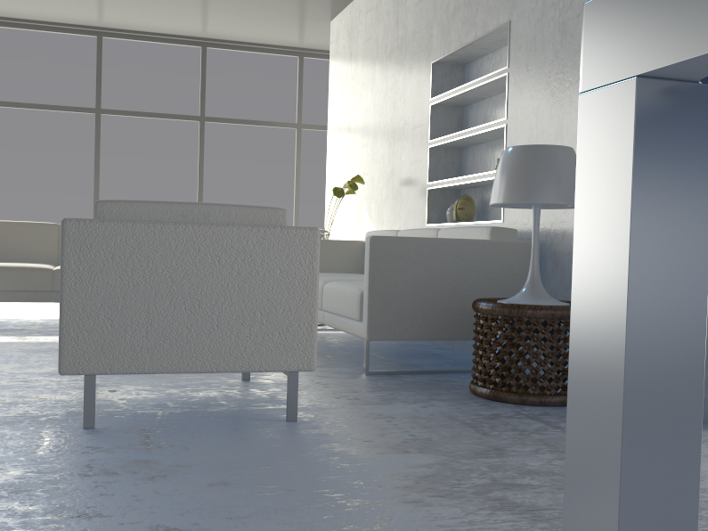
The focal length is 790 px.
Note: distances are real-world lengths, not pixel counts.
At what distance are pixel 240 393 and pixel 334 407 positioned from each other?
0.40m

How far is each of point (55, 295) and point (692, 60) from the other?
4.57 m

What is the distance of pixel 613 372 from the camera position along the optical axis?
2.80 ft

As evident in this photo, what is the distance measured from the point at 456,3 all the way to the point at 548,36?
105 centimetres

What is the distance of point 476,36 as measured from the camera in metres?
4.23

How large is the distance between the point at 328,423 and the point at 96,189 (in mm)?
5508

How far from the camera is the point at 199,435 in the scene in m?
2.18

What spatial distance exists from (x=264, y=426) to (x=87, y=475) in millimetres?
652

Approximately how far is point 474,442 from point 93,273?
117 centimetres

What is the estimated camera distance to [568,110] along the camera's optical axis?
3.41 meters

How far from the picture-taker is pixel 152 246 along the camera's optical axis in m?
2.23

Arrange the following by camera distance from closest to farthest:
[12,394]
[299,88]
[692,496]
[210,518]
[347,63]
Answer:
[692,496]
[210,518]
[12,394]
[347,63]
[299,88]

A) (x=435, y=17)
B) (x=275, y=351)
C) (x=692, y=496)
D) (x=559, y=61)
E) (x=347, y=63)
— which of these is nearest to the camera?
(x=692, y=496)

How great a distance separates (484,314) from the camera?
2918 mm

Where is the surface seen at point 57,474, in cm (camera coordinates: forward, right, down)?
(176, -67, 47)

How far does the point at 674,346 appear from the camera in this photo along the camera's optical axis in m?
0.85

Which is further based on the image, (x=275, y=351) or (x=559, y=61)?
(x=559, y=61)

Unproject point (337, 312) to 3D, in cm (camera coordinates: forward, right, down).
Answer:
(363, -7, 22)

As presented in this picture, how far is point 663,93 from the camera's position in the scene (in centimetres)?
84

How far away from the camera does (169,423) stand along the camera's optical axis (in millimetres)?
2311

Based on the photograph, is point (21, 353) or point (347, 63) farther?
point (347, 63)

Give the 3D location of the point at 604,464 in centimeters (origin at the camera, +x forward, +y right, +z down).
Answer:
(86, 27, 22)
